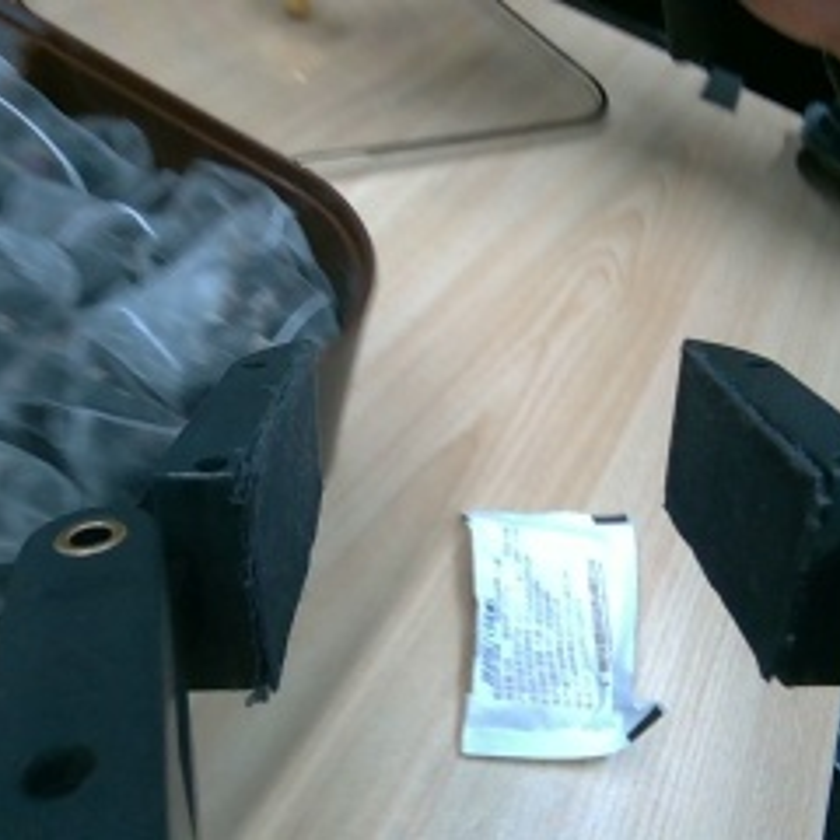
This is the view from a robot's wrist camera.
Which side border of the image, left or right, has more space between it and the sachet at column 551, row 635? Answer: left
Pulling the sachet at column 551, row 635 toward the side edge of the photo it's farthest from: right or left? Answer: left
